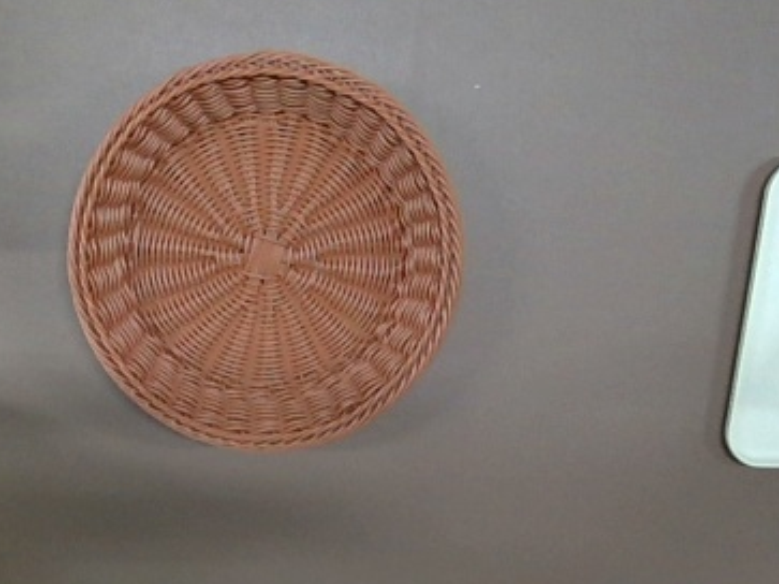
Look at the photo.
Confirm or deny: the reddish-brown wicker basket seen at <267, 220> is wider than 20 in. No.
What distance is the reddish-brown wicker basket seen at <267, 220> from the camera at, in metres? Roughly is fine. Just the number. 0.65
